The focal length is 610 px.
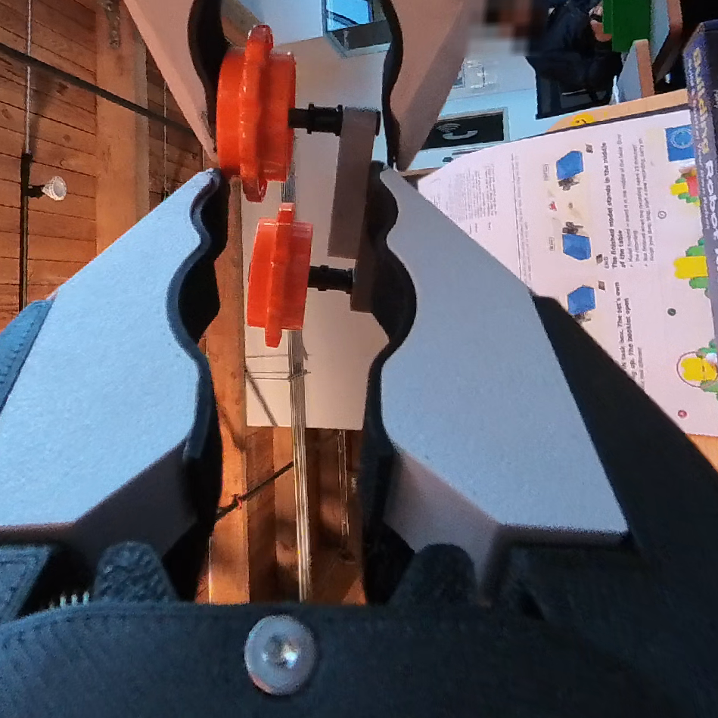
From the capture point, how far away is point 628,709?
56 mm

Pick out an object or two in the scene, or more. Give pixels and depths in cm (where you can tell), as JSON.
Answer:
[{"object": "grey beam", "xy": [353, 194]}, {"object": "open instruction booklet", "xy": [581, 249], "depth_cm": 59.6}]

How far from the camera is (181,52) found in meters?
0.11

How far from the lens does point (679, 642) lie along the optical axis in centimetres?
6.4

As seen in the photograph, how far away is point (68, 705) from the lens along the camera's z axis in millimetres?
52

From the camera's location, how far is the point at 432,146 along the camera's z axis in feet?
14.05

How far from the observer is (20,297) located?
2831mm

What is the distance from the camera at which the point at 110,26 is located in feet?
10.40

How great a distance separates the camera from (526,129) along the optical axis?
4177 mm
